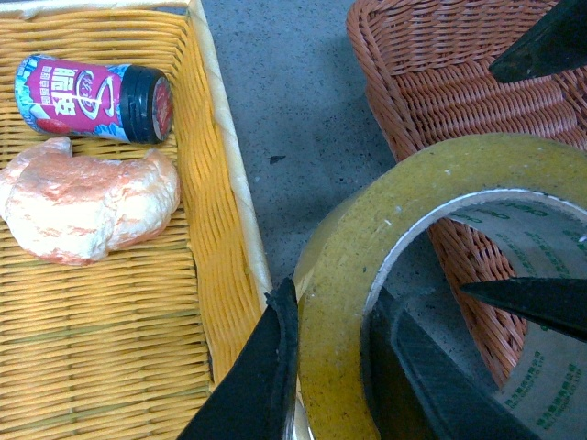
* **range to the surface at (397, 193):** 85 mm
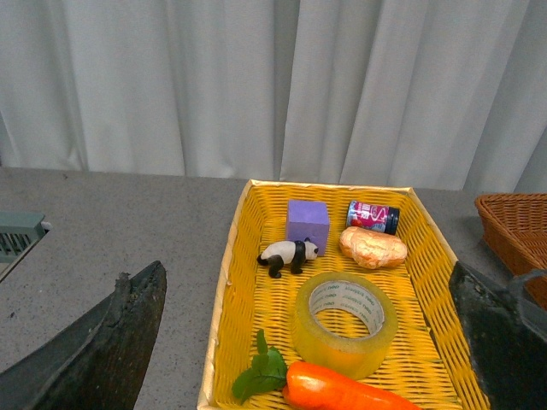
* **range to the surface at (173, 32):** 580 mm
